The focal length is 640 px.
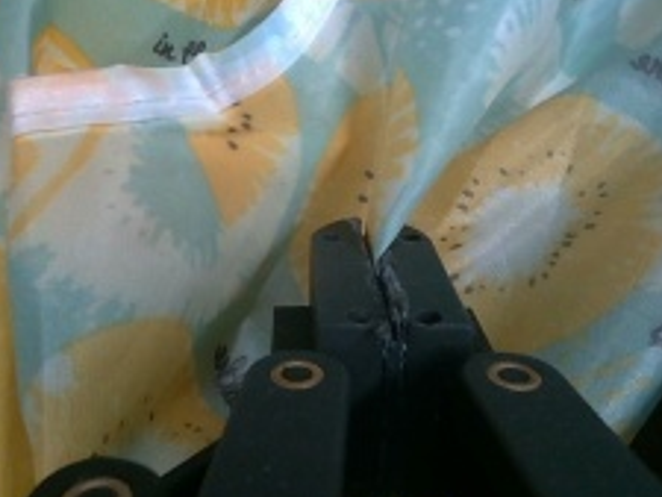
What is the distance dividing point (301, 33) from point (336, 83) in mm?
10

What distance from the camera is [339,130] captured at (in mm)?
106

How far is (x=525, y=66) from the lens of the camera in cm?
11.0

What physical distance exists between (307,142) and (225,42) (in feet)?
0.07

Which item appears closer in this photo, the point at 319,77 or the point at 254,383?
the point at 254,383

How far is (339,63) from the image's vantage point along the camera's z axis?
4.27 inches

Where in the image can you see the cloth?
[127, 189]

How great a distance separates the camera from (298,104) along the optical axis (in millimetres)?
104

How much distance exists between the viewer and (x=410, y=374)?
0.08 meters

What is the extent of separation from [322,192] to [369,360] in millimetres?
33

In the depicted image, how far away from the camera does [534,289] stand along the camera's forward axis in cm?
9.9

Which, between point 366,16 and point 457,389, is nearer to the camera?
point 457,389

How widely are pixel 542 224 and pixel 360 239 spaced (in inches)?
1.20

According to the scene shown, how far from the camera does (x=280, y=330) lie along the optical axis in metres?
0.09

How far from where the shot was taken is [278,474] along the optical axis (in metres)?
0.06

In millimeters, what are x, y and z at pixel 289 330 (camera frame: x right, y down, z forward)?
(-6, 11, 89)

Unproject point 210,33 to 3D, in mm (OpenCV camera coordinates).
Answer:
(-20, -36, 105)

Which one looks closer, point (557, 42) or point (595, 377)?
point (595, 377)
